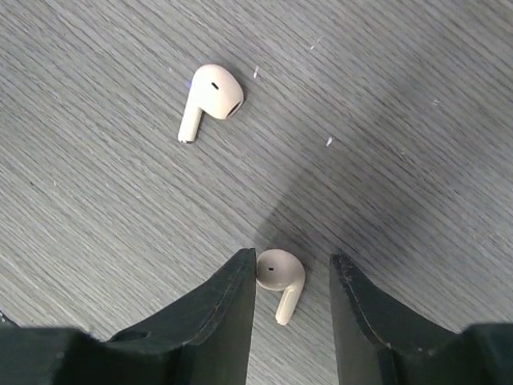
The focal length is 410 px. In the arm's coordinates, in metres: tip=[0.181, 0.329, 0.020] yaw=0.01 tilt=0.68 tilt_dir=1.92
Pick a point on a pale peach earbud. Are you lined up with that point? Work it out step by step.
Pale peach earbud: pixel (280, 278)
Where the gripper would land, going straight down: (290, 263)
Offset right in the picture ≈ -0.003 m
Offset up in the picture ≈ -0.005 m
Picture right, in the arm's axes = (cos(yaw), sin(yaw)) = (cos(0.01), sin(0.01)) = (1.000, 0.010)
Picture up, in the arm's axes = (-sin(yaw), cos(yaw)) = (-0.010, 1.000)
Move = offset right * picture right + offset up * picture up = -0.003 * (1.000, 0.010) + (-0.005) * (-0.010, 1.000) = (-0.003, -0.005) m
Target = tip + move = (0.181, 0.329) + (-0.003, -0.005) = (0.178, 0.324) m
Distance to move = sqrt((-0.003)^2 + (-0.005)^2) = 0.006 m
Lined up (within 0.02 m)? 0.006 < 0.02, so yes
